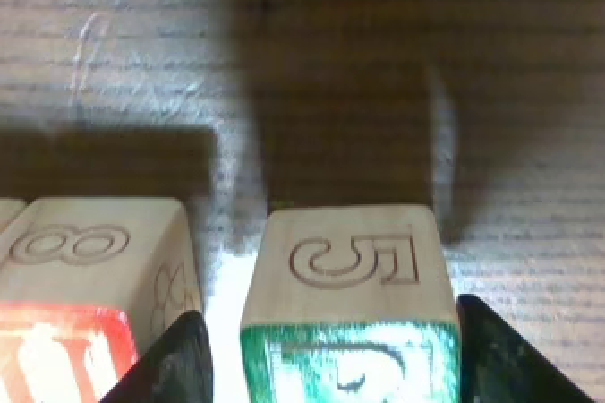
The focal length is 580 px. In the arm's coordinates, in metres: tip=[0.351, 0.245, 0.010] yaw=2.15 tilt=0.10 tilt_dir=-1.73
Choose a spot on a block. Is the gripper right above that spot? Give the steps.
Block: pixel (351, 339)
Going straight down, the gripper lands at: (315, 355)
Offset right in the picture ≈ 0.006 m
Offset up in the picture ≈ 0.014 m
Picture right, in the arm's axes = (cos(yaw), sin(yaw)) = (cos(2.15), sin(2.15)) = (-0.547, 0.837)
Picture up, in the arm's axes = (-sin(yaw), cos(yaw)) = (-0.837, -0.547)
Move = offset right × picture right + offset up × picture up = 0.006 × (-0.547, 0.837) + 0.014 × (-0.837, -0.547) = (-0.015, -0.003) m
Goal = tip + move = (0.351, 0.245) + (-0.015, -0.003) = (0.336, 0.242) m
Length of the move = √((-0.015)² + (-0.003)²) = 0.015 m
Lined up (within 0.02 m)? 0.015 < 0.02, so yes
